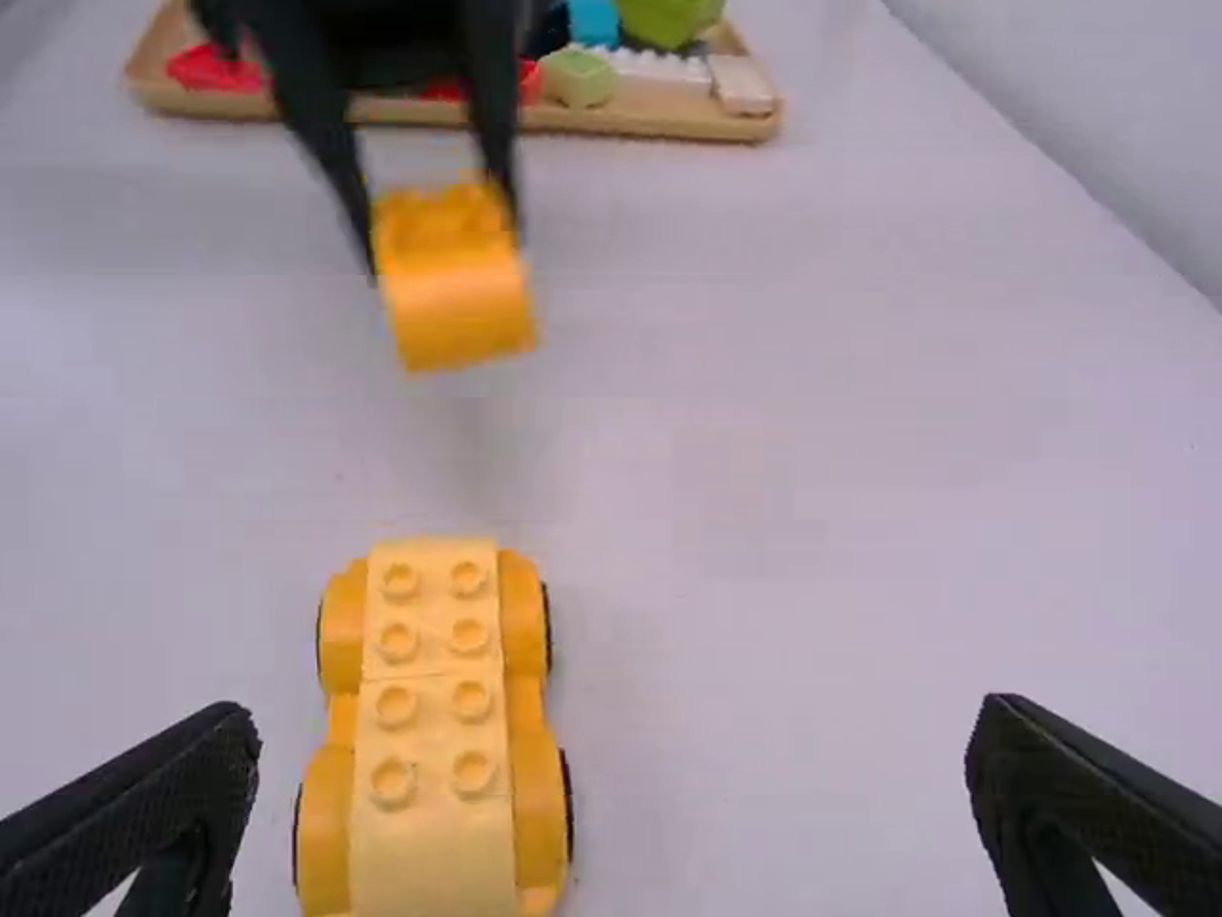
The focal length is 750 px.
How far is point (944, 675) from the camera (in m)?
0.23
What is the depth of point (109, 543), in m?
0.23
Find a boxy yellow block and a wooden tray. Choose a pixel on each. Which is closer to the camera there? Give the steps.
Boxy yellow block: pixel (451, 272), depth ≈ 17.2 cm
Wooden tray: pixel (684, 119), depth ≈ 44.0 cm
Compare the depths: 17.2 < 44.0
Closer to the camera: boxy yellow block
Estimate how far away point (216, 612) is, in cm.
21.5
